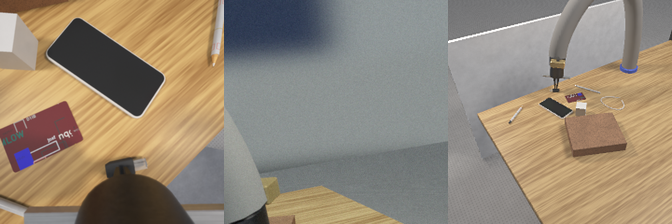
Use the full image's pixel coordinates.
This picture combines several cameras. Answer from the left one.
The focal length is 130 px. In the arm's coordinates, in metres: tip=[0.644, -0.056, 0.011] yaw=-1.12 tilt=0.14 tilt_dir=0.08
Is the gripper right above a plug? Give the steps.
Plug: pixel (126, 163)
Going straight down, the gripper lands at: (120, 170)
Error right in the image ~ 0.006 m
Error up in the image ~ 0.008 m
Image right, in the arm's axes = (cos(yaw), sin(yaw)) = (cos(-1.12), sin(-1.12)) = (0.436, -0.900)
Image up, in the arm's axes = (-sin(yaw), cos(yaw)) = (0.900, 0.436)
Move = error right * image right + error up * image up = 0.006 * (0.436, -0.900) + 0.008 * (0.900, 0.436) = (0.010, -0.002) m
New position = tip + move = (0.644, -0.056) + (0.010, -0.002) = (0.654, -0.058) m
Distance to move = sqrt(0.010**2 + (-0.002)**2) = 0.010 m
Lined up (within 0.02 m)? 0.010 < 0.02, so yes
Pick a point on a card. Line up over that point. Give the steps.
Card: pixel (40, 136)
Going straight down, the gripper lands at: (120, 170)
Error right in the image ~ -0.094 m
Error up in the image ~ 0.039 m
Image right, in the arm's axes = (cos(yaw), sin(yaw)) = (cos(-1.12), sin(-1.12)) = (0.436, -0.900)
Image up, in the arm's axes = (-sin(yaw), cos(yaw)) = (0.900, 0.436)
Move = error right * image right + error up * image up = -0.094 * (0.436, -0.900) + 0.039 * (0.900, 0.436) = (-0.006, 0.102) m
New position = tip + move = (0.644, -0.056) + (-0.006, 0.102) = (0.638, 0.046) m
Distance to move = sqrt((-0.006)**2 + 0.102**2) = 0.102 m
Lined up before moving (within 0.02 m)? 0.102 >= 0.02, so no
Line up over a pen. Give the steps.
Pen: pixel (218, 32)
Going straight down, the gripper lands at: (120, 170)
Error right in the image ~ 0.136 m
Error up in the image ~ 0.175 m
Image right, in the arm's axes = (cos(yaw), sin(yaw)) = (cos(-1.12), sin(-1.12)) = (0.436, -0.900)
Image up, in the arm's axes = (-sin(yaw), cos(yaw)) = (0.900, 0.436)
Move = error right * image right + error up * image up = 0.136 * (0.436, -0.900) + 0.175 * (0.900, 0.436) = (0.217, -0.046) m
New position = tip + move = (0.644, -0.056) + (0.217, -0.046) = (0.861, -0.102) m
Distance to move = sqrt(0.217**2 + (-0.046)**2) = 0.222 m
Lined up before moving (within 0.02 m)? 0.222 >= 0.02, so no
